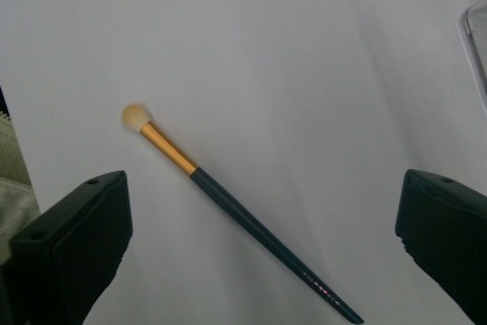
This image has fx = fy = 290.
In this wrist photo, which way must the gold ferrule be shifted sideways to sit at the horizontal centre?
right
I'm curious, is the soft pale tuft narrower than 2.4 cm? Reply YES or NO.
YES
